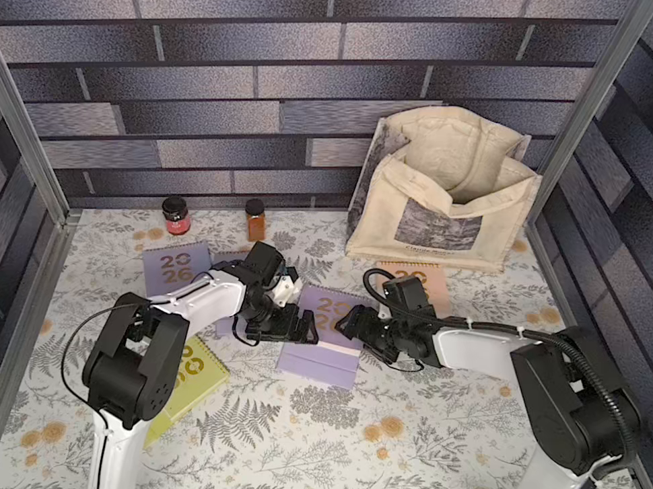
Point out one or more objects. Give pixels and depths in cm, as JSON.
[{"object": "beige canvas tote bag", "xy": [454, 186], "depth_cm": 112.2}, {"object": "red-labelled dark jar", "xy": [176, 216], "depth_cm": 113.0}]
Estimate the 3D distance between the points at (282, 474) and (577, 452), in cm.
49.1
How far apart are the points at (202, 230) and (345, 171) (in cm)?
38.0
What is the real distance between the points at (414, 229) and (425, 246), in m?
0.059
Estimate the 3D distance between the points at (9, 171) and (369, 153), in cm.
77.8
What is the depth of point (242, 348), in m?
0.994
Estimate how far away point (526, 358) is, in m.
0.517
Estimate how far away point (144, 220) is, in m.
1.223
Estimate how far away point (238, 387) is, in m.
0.939
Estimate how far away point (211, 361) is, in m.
0.959
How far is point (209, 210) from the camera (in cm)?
124.6
